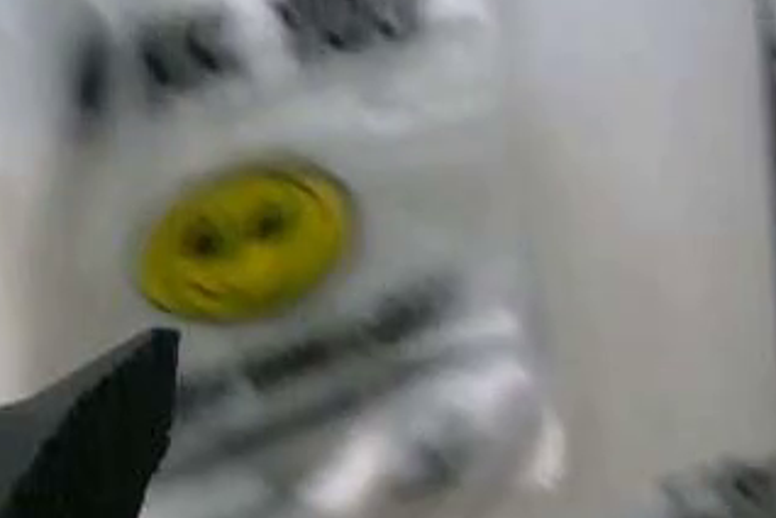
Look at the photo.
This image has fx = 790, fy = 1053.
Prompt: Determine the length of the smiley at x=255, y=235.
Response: I'd guess 0.120 m.

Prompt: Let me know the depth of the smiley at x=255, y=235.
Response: Around 0.446 m.

